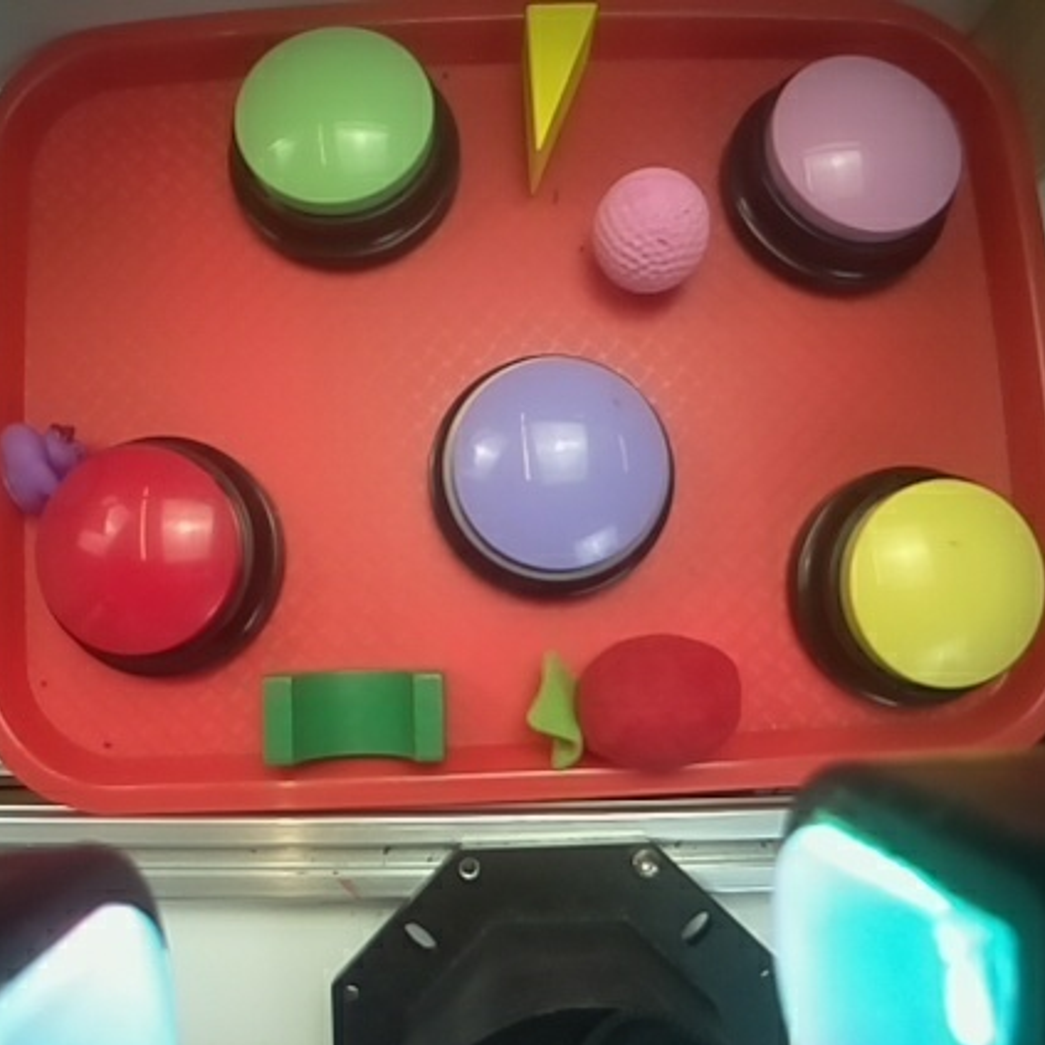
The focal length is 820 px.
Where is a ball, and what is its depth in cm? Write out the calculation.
Pixel: (650, 228)
Edges: (650, 169), (650, 295)
Size in pixels = 295 − 169 = 126 px
Real size ≈ 4.2 cm
Distance from the camera = focal length × real size / size in pixels = 820 × 4.2 / 126 = 27.3 cm
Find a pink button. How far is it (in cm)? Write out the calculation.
Pixel: (858, 154)
Edges: (774, 104), (953, 194)
Size in pixels = √((953 − 774)² + (194 − 104)²) = 200 px
Real size ≈ 7.1 cm
Distance from the camera = focal length × real size / size in pixels = 820 × 7.1 / 200 = 29.1 cm
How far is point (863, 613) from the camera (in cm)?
27.3
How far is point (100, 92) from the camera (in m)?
0.32
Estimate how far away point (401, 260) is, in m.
0.31
